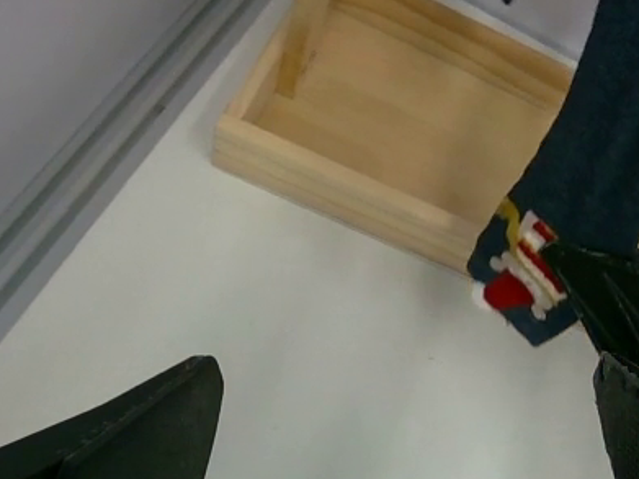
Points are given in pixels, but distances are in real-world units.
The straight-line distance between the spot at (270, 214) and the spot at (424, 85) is 8.3 inches.
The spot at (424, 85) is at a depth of 24.1 inches.
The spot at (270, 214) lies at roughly 20.4 inches from the camera.
